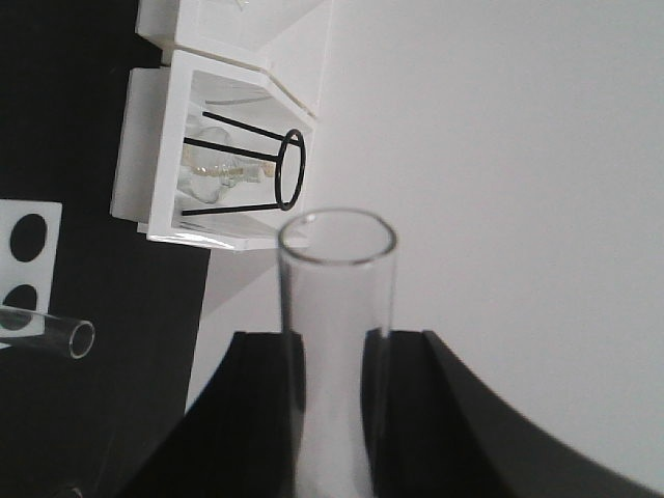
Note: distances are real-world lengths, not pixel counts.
Distance (the spot at pixel (278, 224), the spot at pixel (344, 291)): 554 mm
the spot at pixel (170, 44) camera depth: 437 mm
camera-nearest of the spot at pixel (108, 304) and the spot at pixel (605, 410): the spot at pixel (108, 304)
camera range to the spot at pixel (344, 291): 98 mm
depth to the spot at pixel (278, 26): 634 mm
less depth (the spot at pixel (278, 224) vs the spot at pixel (278, 408)): the spot at pixel (278, 408)
the spot at pixel (278, 408) distance from the spot at pixel (278, 26): 617 mm
the spot at pixel (108, 304)–the spot at pixel (170, 44) distance: 244 mm
